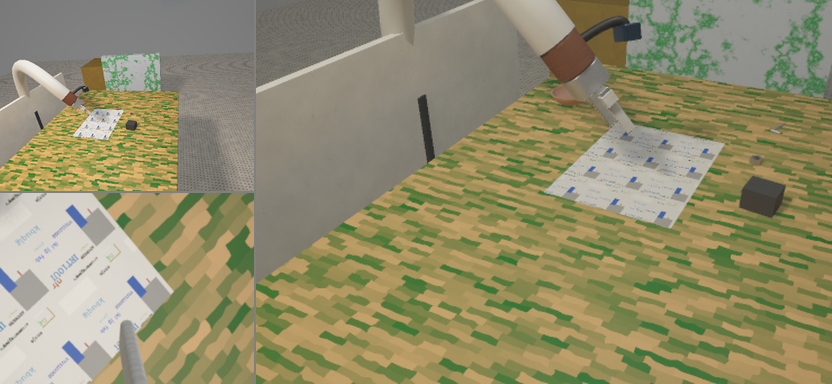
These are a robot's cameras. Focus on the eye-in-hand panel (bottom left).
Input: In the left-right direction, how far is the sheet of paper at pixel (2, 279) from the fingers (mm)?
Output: Left by 42mm.
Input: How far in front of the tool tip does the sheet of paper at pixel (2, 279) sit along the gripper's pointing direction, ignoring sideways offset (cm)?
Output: 9.9cm.
